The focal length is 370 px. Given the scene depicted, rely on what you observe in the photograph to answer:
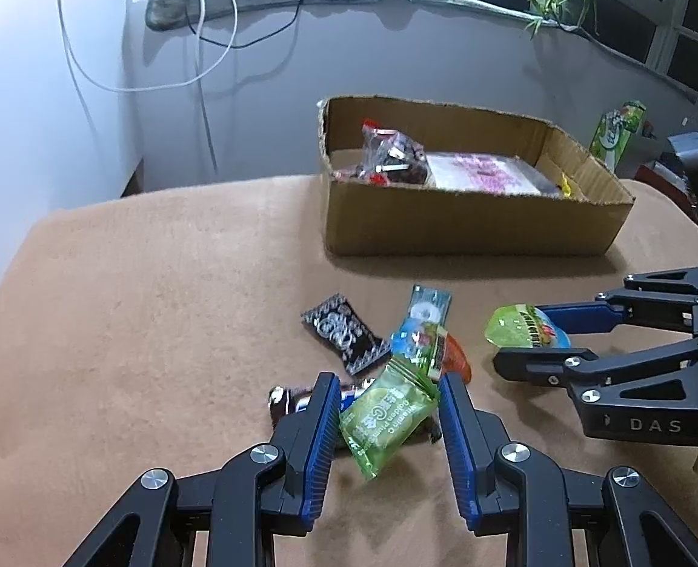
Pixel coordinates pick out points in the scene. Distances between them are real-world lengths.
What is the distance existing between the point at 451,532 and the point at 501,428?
0.288ft

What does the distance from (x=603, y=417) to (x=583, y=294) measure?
0.572ft

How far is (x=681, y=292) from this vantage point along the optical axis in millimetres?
141

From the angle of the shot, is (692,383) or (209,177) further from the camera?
(209,177)

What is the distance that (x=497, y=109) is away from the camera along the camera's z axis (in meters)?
0.733

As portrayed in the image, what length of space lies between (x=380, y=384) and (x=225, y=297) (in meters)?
0.140

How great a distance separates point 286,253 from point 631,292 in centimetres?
22.2

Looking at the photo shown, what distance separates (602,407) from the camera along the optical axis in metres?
0.105

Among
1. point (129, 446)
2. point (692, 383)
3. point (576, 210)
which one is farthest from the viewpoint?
point (576, 210)

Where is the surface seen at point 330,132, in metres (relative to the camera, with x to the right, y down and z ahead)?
(-0.021, -0.149, 0.350)

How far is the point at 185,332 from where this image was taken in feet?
0.672

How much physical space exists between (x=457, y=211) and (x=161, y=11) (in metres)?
0.628

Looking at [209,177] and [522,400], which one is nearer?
[522,400]

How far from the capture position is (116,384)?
174 millimetres

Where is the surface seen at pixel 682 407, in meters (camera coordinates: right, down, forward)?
(0.108, 0.041, 0.080)

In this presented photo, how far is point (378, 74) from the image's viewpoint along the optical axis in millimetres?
645

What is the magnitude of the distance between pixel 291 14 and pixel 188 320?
593 millimetres

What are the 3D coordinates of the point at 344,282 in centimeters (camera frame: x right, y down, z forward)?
(-0.3, -0.1, 24.2)

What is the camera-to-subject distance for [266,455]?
0.076 m

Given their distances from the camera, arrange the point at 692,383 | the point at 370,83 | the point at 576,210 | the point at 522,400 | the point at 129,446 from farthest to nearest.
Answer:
the point at 370,83, the point at 576,210, the point at 522,400, the point at 129,446, the point at 692,383

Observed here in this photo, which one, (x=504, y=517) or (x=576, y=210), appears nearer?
(x=504, y=517)

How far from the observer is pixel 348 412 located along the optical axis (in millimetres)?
117

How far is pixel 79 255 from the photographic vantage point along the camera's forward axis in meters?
0.247
